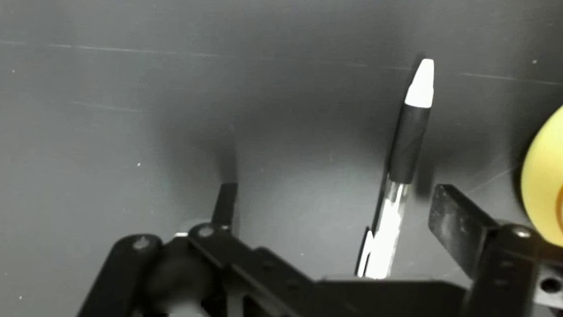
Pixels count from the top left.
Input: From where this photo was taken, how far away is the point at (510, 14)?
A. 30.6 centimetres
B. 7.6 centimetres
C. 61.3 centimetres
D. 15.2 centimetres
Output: D
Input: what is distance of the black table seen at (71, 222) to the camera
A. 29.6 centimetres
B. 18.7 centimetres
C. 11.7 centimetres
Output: B
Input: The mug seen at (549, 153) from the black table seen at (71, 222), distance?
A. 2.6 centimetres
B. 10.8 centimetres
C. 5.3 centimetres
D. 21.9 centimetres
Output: D
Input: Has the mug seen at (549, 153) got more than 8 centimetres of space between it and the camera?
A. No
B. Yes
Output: B
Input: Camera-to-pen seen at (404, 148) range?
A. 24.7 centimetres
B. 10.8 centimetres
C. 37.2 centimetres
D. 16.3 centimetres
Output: D
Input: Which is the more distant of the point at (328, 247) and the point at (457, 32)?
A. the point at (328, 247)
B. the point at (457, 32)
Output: A
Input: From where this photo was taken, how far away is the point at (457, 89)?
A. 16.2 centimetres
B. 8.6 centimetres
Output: A
